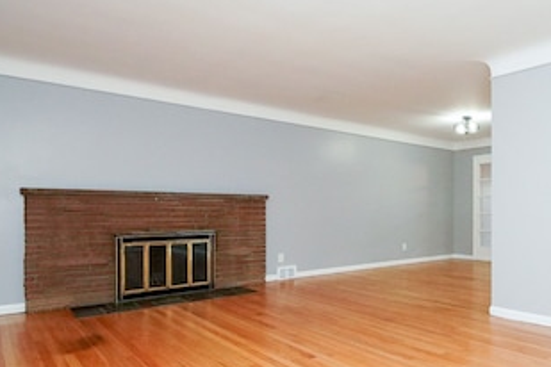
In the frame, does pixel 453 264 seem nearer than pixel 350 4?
No

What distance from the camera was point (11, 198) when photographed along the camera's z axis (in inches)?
179

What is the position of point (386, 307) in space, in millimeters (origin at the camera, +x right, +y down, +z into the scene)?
(1094, 1216, 4010)

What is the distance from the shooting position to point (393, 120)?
20.2 feet

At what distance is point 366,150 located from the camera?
22.0 ft

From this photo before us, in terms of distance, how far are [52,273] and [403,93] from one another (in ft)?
12.9

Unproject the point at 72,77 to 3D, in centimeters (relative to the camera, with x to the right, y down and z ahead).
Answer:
(-181, -97, 485)

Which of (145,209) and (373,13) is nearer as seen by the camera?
(373,13)

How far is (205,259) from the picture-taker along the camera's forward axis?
5.21 meters

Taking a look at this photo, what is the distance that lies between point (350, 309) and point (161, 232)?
221cm

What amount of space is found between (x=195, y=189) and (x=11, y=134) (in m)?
1.67

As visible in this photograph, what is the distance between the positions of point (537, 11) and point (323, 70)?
199 cm

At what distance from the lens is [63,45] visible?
4135mm

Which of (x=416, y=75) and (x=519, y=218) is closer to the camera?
(x=519, y=218)

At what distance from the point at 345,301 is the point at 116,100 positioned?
10.2 feet

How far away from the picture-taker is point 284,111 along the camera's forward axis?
594 cm

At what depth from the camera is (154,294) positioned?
4.88 meters

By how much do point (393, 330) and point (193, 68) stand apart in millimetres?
3015

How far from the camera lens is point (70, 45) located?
13.5 feet

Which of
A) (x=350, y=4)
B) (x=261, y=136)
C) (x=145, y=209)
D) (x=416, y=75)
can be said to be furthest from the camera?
(x=261, y=136)

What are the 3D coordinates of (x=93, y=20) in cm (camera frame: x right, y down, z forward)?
(-118, -111, 357)

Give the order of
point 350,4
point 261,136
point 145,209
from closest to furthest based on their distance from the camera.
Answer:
point 350,4, point 145,209, point 261,136

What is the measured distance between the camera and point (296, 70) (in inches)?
169
